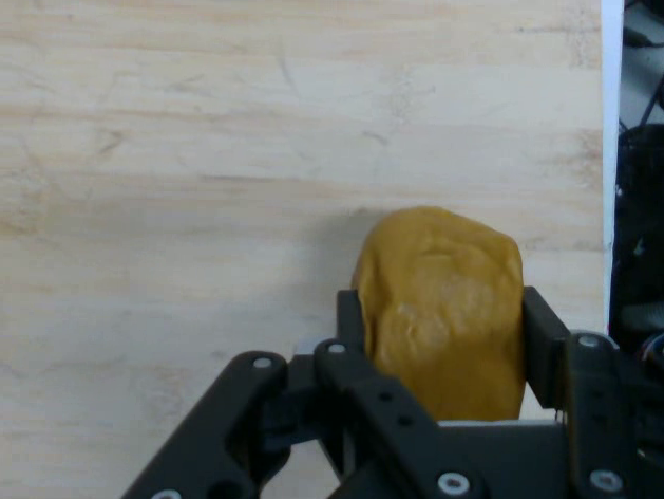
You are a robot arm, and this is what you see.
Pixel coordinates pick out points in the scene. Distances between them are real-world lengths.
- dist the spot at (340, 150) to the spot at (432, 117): 1.5 inches
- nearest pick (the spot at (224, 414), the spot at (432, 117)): the spot at (224, 414)
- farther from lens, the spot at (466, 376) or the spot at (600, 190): the spot at (600, 190)
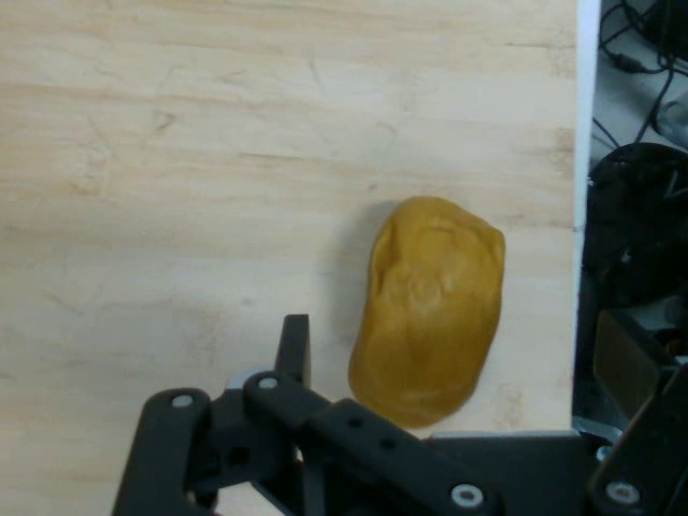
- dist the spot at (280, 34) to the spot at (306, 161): 2.5 inches
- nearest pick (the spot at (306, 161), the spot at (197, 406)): the spot at (197, 406)
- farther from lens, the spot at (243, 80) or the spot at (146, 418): the spot at (243, 80)
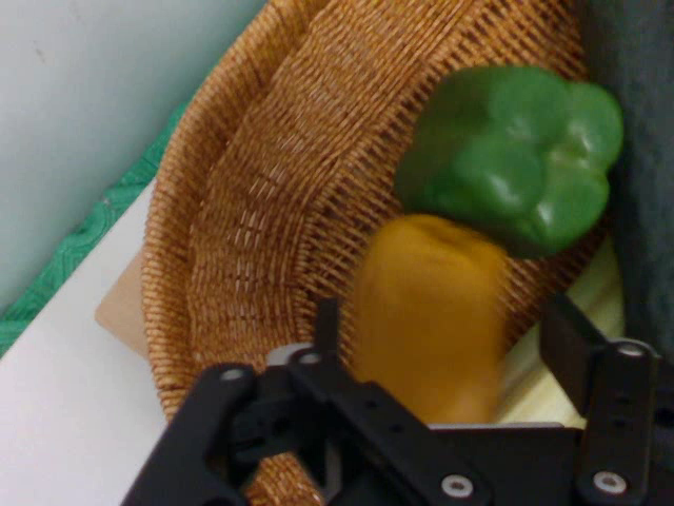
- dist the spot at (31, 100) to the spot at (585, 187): 15.3 inches
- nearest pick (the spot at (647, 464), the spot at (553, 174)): the spot at (647, 464)
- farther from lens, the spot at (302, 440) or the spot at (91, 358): the spot at (91, 358)
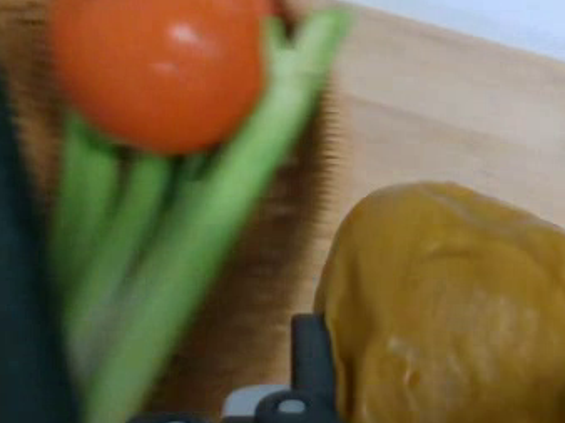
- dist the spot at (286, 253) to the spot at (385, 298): 8.9 inches
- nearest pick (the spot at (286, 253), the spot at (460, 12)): the spot at (286, 253)
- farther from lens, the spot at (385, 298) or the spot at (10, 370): the spot at (10, 370)
